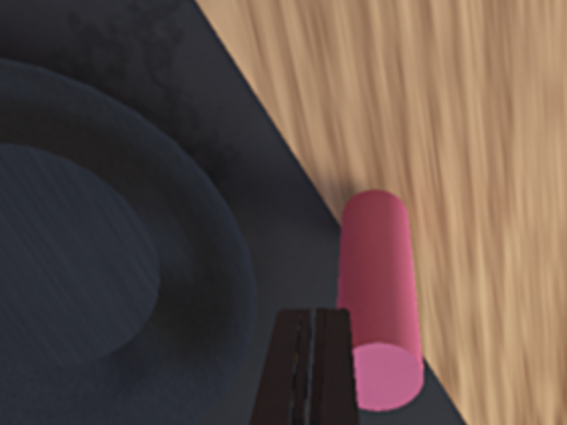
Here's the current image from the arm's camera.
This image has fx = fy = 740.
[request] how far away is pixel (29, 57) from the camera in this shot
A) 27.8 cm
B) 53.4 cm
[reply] A) 27.8 cm
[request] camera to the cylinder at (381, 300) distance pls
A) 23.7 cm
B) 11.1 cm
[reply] A) 23.7 cm
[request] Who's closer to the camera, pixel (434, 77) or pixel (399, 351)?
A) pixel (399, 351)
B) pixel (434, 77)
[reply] A) pixel (399, 351)
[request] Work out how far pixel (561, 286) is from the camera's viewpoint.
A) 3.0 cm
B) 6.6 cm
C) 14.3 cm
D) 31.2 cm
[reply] D) 31.2 cm
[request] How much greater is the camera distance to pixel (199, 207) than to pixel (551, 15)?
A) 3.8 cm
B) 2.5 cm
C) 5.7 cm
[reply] A) 3.8 cm
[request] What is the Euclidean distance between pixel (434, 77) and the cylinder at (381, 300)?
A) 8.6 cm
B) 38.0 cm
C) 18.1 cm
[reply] A) 8.6 cm
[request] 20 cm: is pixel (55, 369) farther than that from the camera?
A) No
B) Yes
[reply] B) Yes
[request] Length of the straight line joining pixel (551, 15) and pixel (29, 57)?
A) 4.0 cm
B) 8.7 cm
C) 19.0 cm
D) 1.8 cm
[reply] C) 19.0 cm
